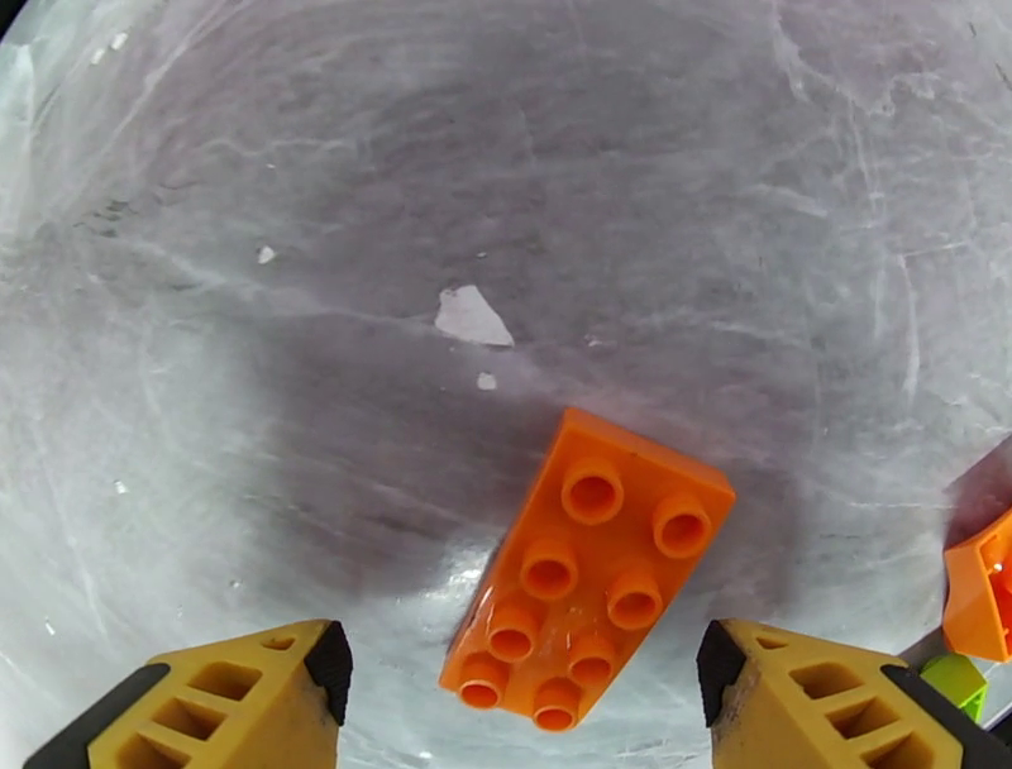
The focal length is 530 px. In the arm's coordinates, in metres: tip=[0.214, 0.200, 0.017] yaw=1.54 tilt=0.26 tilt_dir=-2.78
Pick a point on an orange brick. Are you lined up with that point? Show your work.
Orange brick: pixel (588, 588)
Spot straight below the gripper: (531, 651)
Gap right in the image ≈ 0.010 m
Gap up in the image ≈ 0.015 m
Image right, in the arm's axes = (cos(yaw), sin(yaw)) = (cos(1.54), sin(1.54)) = (0.031, 1.000)
Image up, in the arm's axes = (-sin(yaw), cos(yaw)) = (-1.000, 0.031)
Move = gap right × image right + gap up × image up = 0.010 × (0.031, 1.000) + 0.015 × (-1.000, 0.031) = (-0.015, 0.010) m
Goal = tip + move = (0.214, 0.200) + (-0.015, 0.010) = (0.199, 0.210) m
Distance to move = √((-0.015)² + 0.010²) = 0.018 m
Lined up (within 0.02 m)? 0.018 < 0.02, so yes
